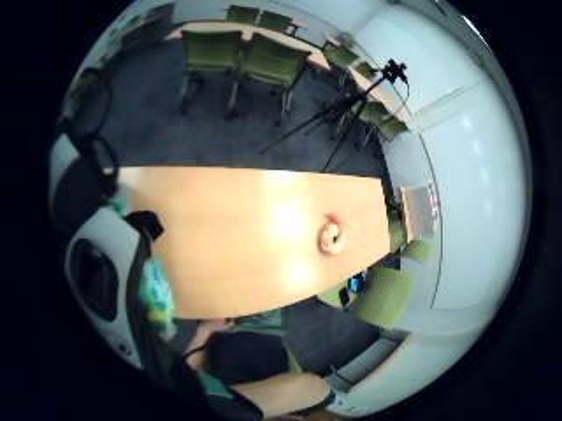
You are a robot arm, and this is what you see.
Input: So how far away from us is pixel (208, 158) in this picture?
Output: 98.1 centimeters
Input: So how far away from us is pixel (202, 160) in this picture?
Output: 96.0 centimeters
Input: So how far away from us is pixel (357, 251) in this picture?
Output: 55.3 centimeters
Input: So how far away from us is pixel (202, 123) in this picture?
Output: 99.7 centimeters
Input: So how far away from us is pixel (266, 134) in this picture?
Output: 123.9 centimeters
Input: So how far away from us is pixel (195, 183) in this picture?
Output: 33.5 centimeters
